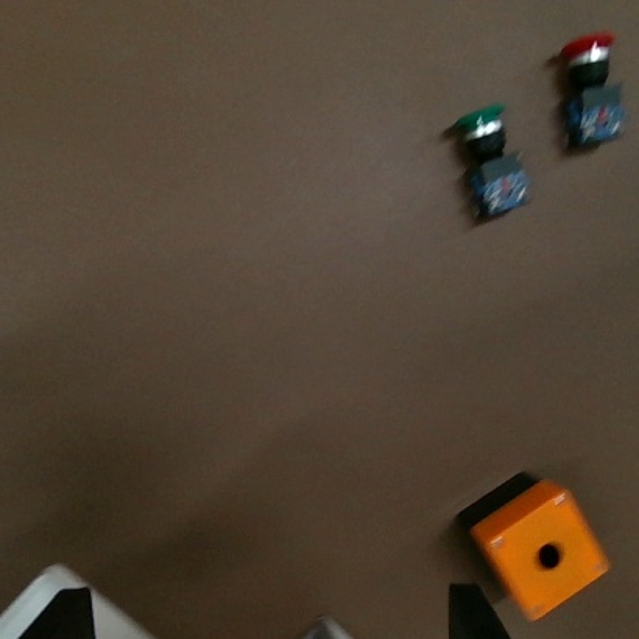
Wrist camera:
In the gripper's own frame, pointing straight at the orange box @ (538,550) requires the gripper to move down.
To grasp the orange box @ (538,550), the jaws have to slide right.
